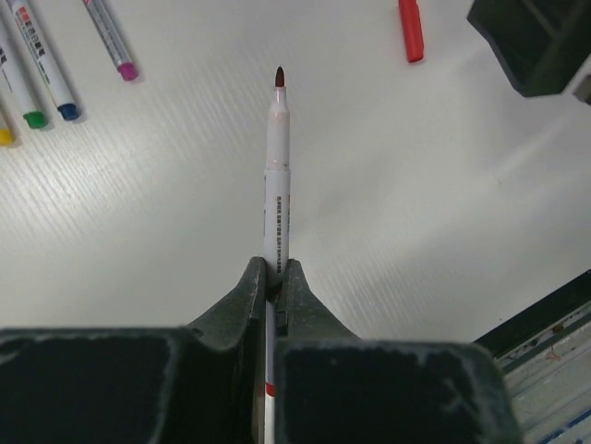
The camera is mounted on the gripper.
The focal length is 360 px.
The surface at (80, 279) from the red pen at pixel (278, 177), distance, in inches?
I get 6.7 inches.

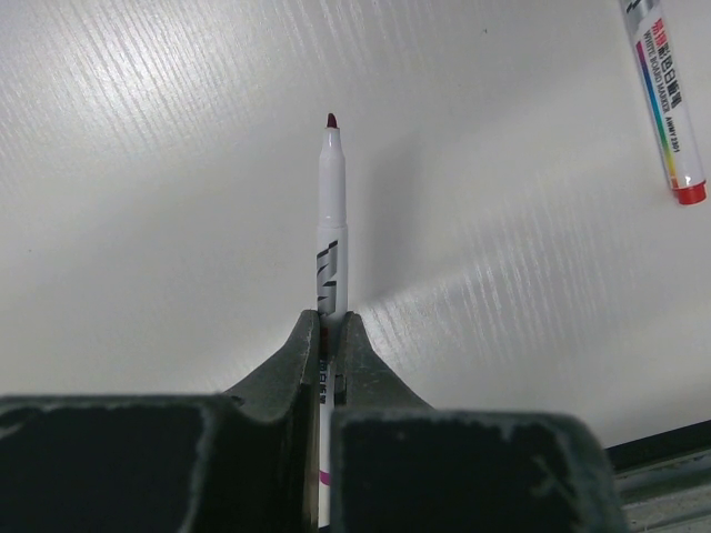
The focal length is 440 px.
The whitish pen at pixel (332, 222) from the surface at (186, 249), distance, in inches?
I get 3.1 inches.

